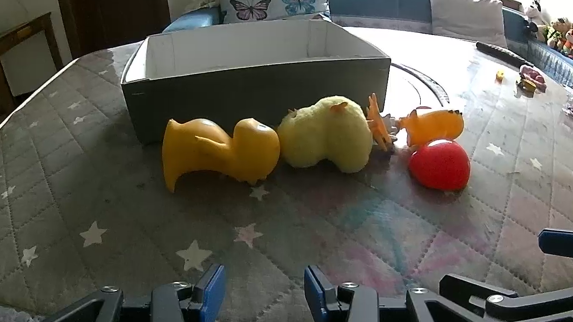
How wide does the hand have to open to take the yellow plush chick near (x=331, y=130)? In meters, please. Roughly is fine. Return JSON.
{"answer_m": 0.05}
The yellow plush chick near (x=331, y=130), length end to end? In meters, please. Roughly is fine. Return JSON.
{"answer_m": 0.08}
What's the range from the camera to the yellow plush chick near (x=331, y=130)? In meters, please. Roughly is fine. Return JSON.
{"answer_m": 0.24}
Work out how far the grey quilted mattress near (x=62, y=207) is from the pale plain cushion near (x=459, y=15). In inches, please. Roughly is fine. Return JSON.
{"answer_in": 89}
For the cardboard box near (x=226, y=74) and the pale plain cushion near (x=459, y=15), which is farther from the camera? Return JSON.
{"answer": "pale plain cushion"}
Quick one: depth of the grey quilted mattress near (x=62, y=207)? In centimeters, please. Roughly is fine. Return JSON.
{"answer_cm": 25}
